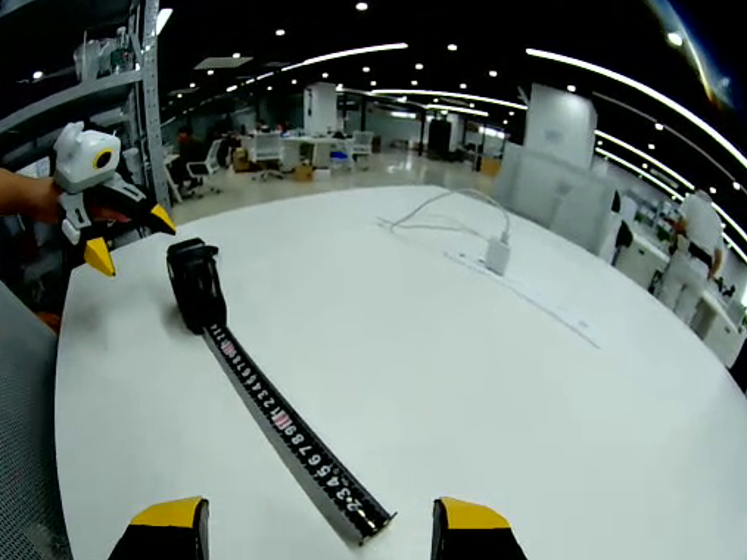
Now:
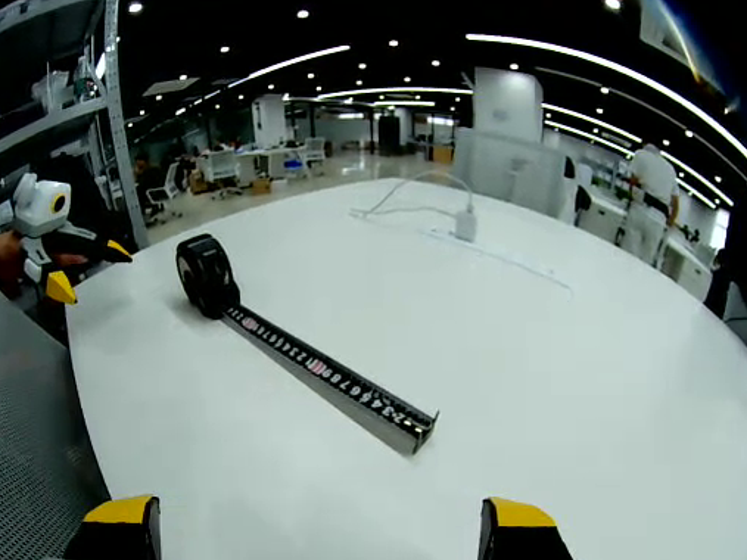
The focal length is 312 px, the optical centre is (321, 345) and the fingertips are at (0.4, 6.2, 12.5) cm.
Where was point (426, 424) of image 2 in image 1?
[382, 520]
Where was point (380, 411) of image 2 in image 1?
[335, 492]
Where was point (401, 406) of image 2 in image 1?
[359, 491]
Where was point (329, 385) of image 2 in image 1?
[287, 446]
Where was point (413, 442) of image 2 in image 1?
[361, 537]
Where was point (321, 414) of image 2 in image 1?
[273, 477]
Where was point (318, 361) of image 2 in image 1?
[285, 414]
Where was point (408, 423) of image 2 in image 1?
[362, 514]
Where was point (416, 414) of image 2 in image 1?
[373, 506]
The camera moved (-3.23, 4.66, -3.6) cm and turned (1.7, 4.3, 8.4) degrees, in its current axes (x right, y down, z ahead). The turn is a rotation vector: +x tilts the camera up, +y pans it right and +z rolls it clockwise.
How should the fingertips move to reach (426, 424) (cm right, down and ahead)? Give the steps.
Same point in image 1: (382, 520)
Lens distortion: too large to triangulate
Depth by eye ≈ 19.1 cm
Right of the camera ≈ 6.9 cm
Down from the camera ≈ 5.2 cm
Offset = (right, down, depth) - fingertips = (6.9, 5.2, 19.1) - (0.4, 6.2, 12.5) = (6.5, -1.0, 6.6) cm
Between the fingers? no
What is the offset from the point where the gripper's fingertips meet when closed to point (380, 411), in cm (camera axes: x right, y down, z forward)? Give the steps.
Same point in image 1: (335, 492)
Lens distortion: too large to triangulate
Depth by eye ≈ 20.8 cm
Right of the camera ≈ 4.1 cm
Down from the camera ≈ 4.5 cm
Offset = (right, down, depth) - fingertips = (4.1, 4.5, 20.8) - (0.4, 6.2, 12.5) = (3.7, -1.7, 8.3) cm
Between the fingers? no
